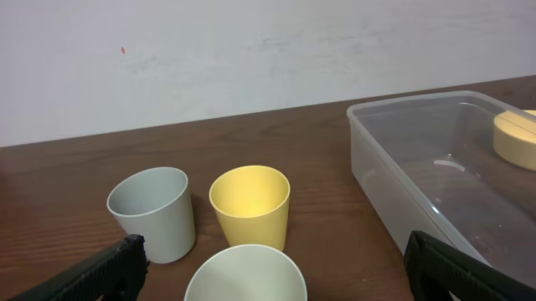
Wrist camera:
[request] Relative to my fingertips, how far to the side is the pale round plastic cup seen at column 149, row 203 (centimetres)? Answer in JSON. Count left as positive.
[reply] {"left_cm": 13.6}
[request] Left or right: which way must the jaws travel to line up with the pale yellow bowl seen at column 514, row 132? Answer in JSON.
[reply] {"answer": "right"}
[request] how much do we shift the wrist sideways to center the fingers on the yellow cup seen at column 249, row 191
Report lengths in centimetres. Answer in JSON. Positive means left.
[reply] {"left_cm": 2.2}
[request] Along the direction of approach, how far does the pale yellow bowl seen at column 514, row 132 lie ahead of the tips (centimetres)? Answer in JSON.
[reply] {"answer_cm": 20.8}
[request] How far in the gripper's pointing direction does the pale round plastic cup seen at column 149, row 203 lie beyond the fingertips (centimetres)? Answer in JSON.
[reply] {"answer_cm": 17.7}
